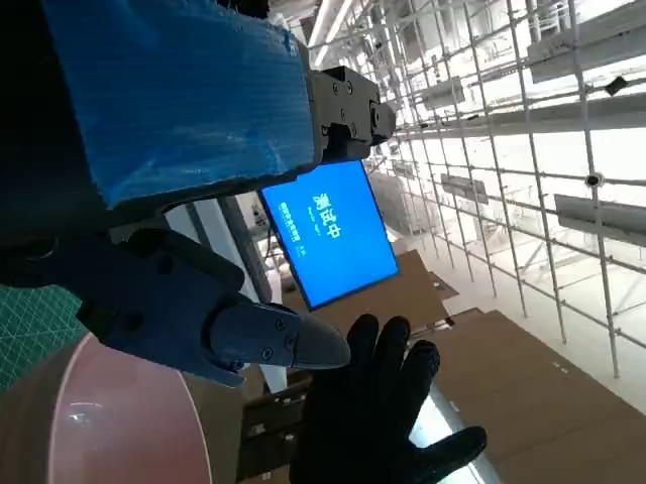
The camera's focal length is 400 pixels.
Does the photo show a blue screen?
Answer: Yep
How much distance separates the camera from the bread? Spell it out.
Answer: Bread not visible
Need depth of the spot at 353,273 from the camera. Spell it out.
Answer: One hundred thirty-two centimetres
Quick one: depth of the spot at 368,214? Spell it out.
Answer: One hundred twenty-eight centimetres
